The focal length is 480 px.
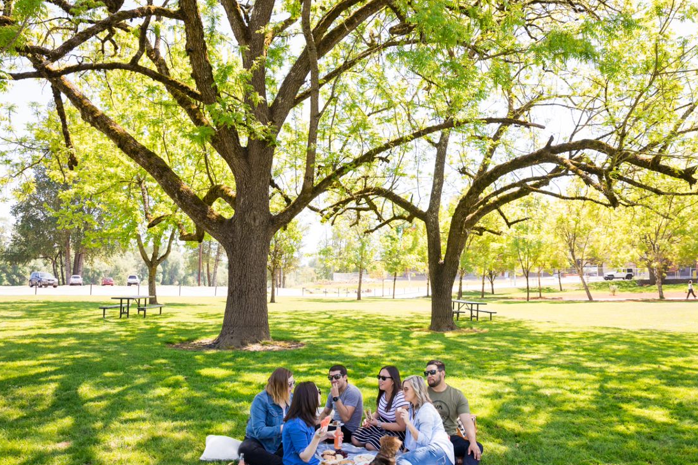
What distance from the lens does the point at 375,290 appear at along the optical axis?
77.3m

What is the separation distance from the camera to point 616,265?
4395cm

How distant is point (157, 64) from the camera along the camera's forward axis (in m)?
14.2

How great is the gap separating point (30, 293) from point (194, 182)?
3197 cm

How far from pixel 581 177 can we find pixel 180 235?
12689 mm

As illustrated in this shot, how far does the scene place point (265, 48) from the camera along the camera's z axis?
44.4ft

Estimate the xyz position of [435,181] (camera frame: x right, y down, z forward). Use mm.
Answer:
(3305, -1944, 18165)

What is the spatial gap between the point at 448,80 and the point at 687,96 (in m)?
7.40

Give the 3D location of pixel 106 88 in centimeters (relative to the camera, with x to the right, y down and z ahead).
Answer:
(-946, -560, 1931)

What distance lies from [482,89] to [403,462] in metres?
7.36

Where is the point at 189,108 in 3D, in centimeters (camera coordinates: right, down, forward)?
(-432, -337, 1329)

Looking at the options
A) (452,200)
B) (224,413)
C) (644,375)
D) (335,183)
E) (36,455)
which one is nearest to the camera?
(36,455)

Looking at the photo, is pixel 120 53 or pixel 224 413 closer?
pixel 224 413

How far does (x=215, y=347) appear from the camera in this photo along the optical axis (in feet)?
42.3

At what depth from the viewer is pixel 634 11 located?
11776 millimetres

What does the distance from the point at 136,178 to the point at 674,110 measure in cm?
1787

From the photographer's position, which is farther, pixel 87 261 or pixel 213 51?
pixel 87 261

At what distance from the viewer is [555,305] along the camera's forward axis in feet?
121

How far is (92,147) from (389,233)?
1443 cm

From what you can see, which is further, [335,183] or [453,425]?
[335,183]

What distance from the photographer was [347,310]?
30.7 metres

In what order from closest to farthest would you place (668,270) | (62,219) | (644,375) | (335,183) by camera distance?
1. (644,375)
2. (335,183)
3. (62,219)
4. (668,270)

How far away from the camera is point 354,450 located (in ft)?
19.6
